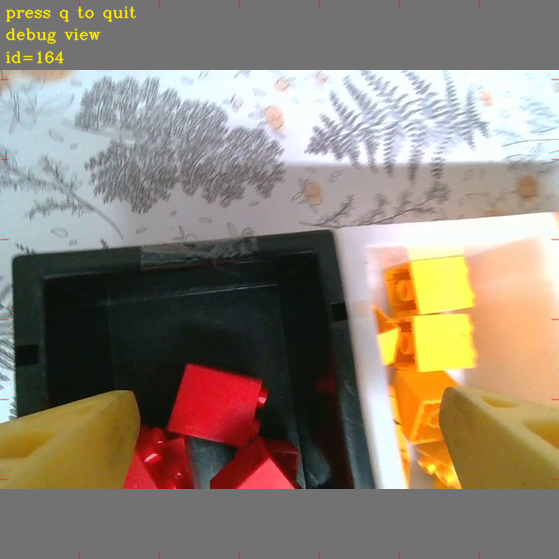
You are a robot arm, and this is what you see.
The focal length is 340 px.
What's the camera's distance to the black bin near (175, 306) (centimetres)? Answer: 19.6 centimetres
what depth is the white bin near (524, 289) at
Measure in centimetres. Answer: 18.1 centimetres
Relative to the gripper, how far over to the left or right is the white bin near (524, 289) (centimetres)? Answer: Right: 12.8 centimetres
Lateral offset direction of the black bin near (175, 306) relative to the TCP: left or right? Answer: Left
